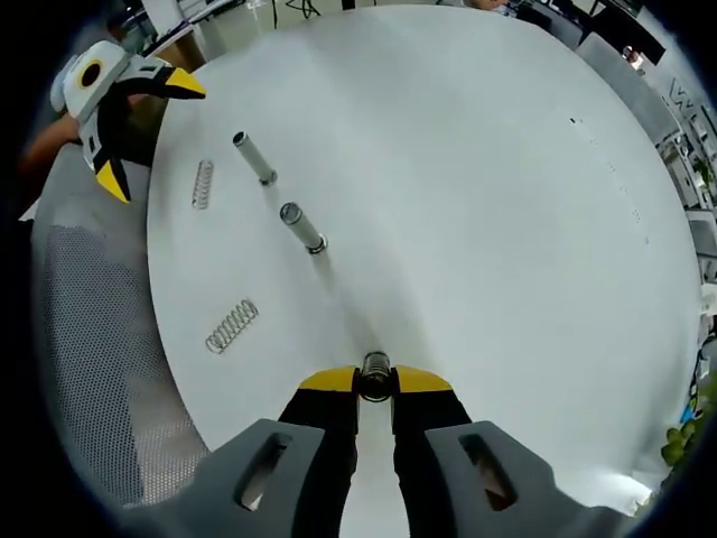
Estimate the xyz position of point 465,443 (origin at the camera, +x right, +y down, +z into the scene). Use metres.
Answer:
(0.028, 0.052, 0.050)

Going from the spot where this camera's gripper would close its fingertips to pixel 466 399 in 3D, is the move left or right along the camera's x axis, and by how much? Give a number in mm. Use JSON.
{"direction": "right", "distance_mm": 66}

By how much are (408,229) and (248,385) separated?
167 mm

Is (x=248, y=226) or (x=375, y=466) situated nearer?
(x=375, y=466)

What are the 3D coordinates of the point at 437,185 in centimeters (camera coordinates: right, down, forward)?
(5.5, -6.1, 17.5)

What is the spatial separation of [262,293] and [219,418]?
0.12 meters

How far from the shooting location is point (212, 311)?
0.16 m

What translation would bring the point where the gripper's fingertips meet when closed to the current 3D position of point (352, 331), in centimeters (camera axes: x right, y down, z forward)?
(-1.4, -1.7, 2.6)

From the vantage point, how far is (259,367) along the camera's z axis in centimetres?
14.7

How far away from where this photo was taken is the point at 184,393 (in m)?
0.14

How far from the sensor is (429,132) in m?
0.19

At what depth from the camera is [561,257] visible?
15.7 centimetres

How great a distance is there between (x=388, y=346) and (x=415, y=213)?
9.6 cm

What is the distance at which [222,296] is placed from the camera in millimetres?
160

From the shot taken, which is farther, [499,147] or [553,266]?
[499,147]

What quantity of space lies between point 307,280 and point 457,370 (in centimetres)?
12.1

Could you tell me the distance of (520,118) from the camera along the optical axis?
196mm

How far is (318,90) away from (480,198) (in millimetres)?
206

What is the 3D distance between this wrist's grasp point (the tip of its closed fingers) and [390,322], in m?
0.04

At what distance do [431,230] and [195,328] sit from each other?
20.7 cm

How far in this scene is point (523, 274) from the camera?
0.16 metres

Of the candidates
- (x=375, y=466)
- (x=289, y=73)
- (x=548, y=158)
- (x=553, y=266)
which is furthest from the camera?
(x=289, y=73)

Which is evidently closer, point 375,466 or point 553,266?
point 375,466

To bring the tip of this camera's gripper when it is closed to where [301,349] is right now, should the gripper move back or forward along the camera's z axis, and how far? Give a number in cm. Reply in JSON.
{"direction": "forward", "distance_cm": 2.5}

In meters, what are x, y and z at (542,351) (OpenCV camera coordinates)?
(0.139, 0.070, 0.140)

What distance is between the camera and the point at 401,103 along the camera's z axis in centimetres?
19.9

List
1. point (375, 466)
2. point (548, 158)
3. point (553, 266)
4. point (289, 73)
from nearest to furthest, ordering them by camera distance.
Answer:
point (375, 466)
point (553, 266)
point (548, 158)
point (289, 73)
